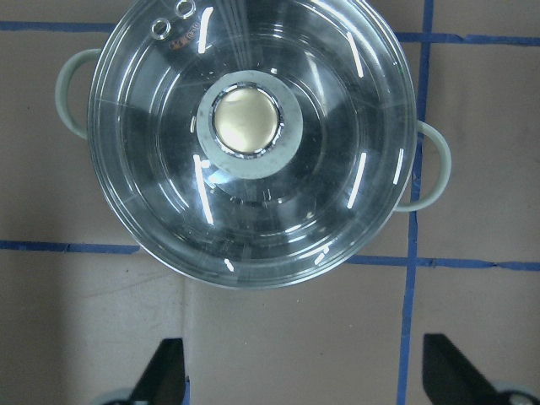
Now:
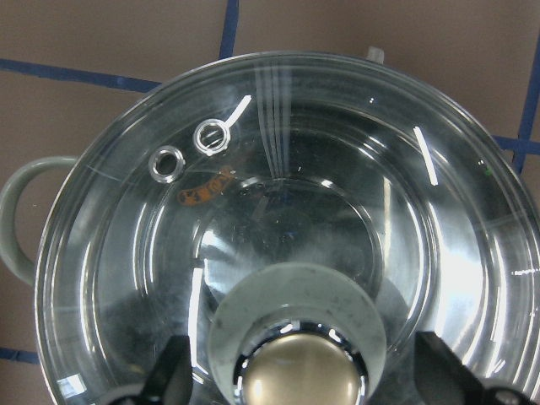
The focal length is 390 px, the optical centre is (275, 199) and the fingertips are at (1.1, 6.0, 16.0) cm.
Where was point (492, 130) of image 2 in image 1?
[400, 28]
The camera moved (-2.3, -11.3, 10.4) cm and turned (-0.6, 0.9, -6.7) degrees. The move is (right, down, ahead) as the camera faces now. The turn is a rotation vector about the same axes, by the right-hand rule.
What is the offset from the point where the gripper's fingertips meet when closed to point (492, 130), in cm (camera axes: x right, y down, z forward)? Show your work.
Same point in image 1: (400, 28)
Lens distortion: small
Without the rotation = (400, 28) rotated by (0.6, -0.9, 6.7) degrees = (413, 39)
Parallax in y = 39 - 130 = -91 px
Pixels from centre = 39 - 199 = -160 px
Depth = (focal length * move down - pixels from centre * move ahead) / parallax = (390 * (-11.3) - (-160) * 10.4) / (-91) = (-4407 - (-1664)) / (-91) = -2743 / (-91) = 30.1 cm
Right of the camera = (x - centre x) * depth / focal length = (492 - 275) * 30.1 / 390 = 16.7 cm
Down from the camera = (y - centre y) * depth / focal length = (130 - 199) * 30.1 / 390 = -5.3 cm
Offset = (right, down, depth) - fingertips = (16.7, -5.3, 30.1) - (1.1, 6.0, 16.0) = (15.6, -11.3, 14.1) cm
Between the fingers? no
